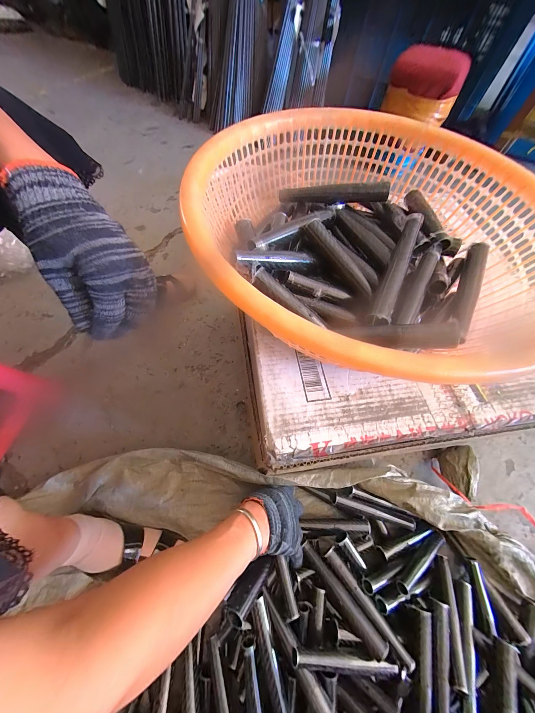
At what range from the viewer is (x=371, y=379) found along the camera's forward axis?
0.287 metres

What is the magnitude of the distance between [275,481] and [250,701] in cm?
25.4

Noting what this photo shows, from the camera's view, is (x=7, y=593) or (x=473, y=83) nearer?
(x=7, y=593)

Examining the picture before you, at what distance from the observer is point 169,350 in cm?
62.3

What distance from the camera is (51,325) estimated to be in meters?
0.629

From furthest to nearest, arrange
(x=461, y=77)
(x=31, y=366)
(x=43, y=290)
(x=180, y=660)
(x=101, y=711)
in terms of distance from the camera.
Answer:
(x=461, y=77) > (x=43, y=290) > (x=31, y=366) > (x=180, y=660) > (x=101, y=711)

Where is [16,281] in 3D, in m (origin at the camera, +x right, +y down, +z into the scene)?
(-0.705, -0.211, 0.666)

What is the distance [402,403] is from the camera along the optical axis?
27.3 cm

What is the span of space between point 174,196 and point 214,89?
70.1 centimetres

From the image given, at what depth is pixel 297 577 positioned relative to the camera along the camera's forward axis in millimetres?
384

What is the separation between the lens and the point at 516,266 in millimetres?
283

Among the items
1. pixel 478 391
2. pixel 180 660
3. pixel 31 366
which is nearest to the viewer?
pixel 478 391

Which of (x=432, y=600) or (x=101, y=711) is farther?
(x=432, y=600)

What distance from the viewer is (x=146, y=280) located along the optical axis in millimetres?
235

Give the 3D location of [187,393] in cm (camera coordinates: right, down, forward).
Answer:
(-19.2, 8.9, 57.1)

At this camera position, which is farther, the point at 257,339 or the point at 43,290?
the point at 43,290

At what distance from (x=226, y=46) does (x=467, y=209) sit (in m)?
1.375

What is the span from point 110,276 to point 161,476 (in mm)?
422

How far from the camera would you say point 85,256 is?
0.183 metres

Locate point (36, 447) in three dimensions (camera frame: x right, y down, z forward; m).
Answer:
(-0.482, 0.191, 0.499)

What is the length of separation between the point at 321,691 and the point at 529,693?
289 millimetres

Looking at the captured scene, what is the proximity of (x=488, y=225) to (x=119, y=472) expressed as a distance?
2.417 ft

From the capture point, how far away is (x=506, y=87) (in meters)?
1.324
